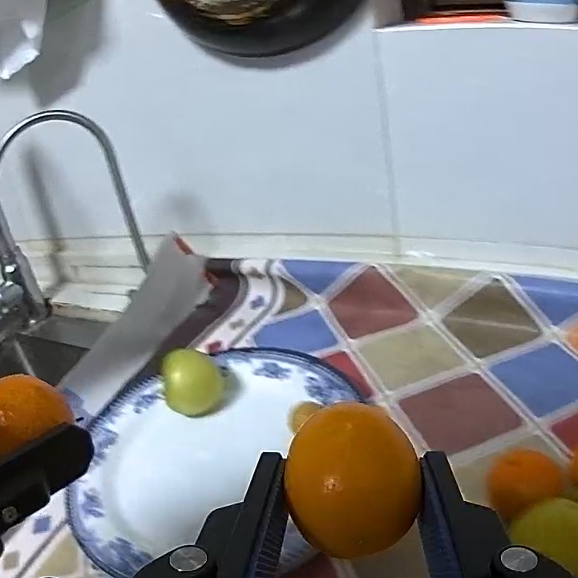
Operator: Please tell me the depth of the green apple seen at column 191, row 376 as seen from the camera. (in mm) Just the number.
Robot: 342
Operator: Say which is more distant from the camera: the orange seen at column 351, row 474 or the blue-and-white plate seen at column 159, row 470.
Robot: blue-and-white plate
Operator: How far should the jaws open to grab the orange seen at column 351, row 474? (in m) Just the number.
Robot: 0.030
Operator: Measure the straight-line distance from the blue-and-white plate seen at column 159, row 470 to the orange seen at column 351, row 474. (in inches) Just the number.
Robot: 10.4
